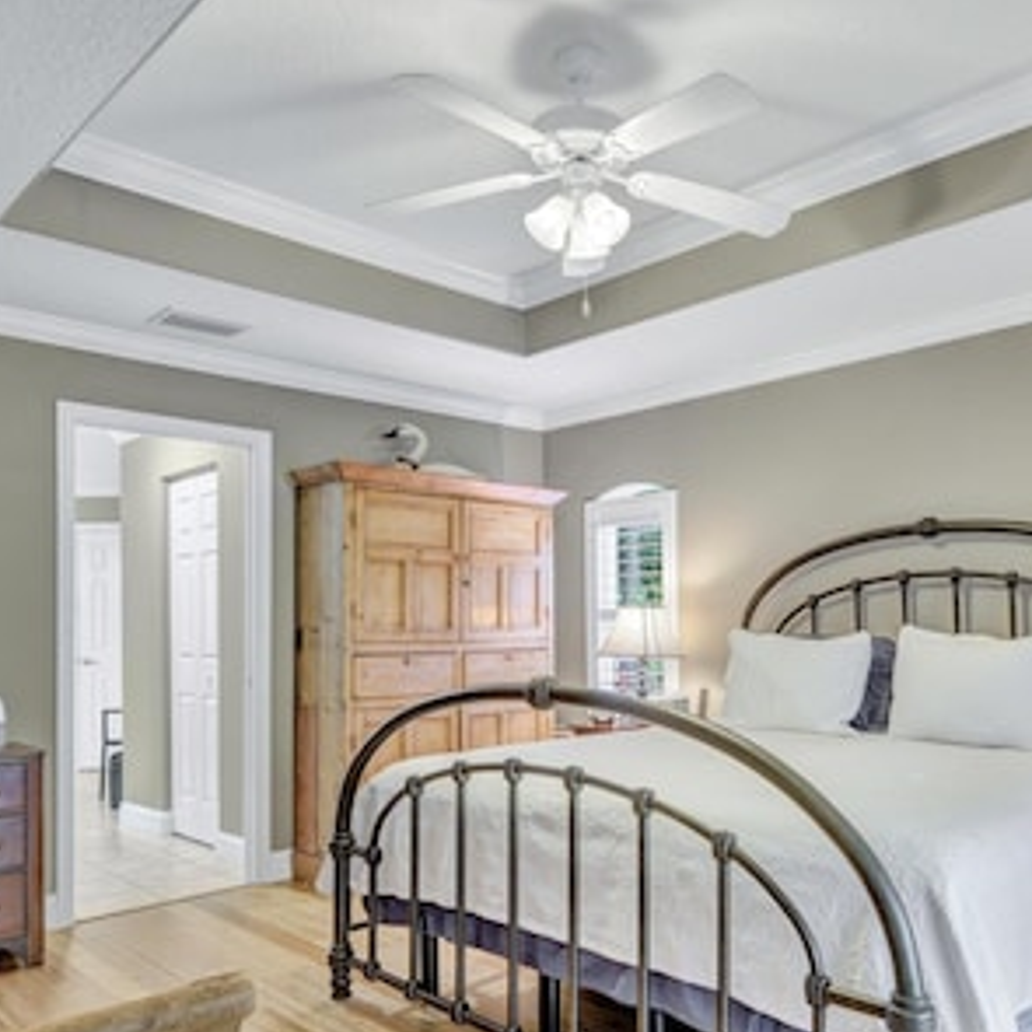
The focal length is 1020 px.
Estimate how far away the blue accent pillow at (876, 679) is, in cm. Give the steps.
Edges: (889, 637), (867, 732)
Physical span ≈ 38.2 cm
Span in pixels = √((889 - 867)² + (732 - 637)²) = 98 px
Depth = focal length × physical span / span in pixels = 1020 × 38.2 / 98 = 397.6 cm
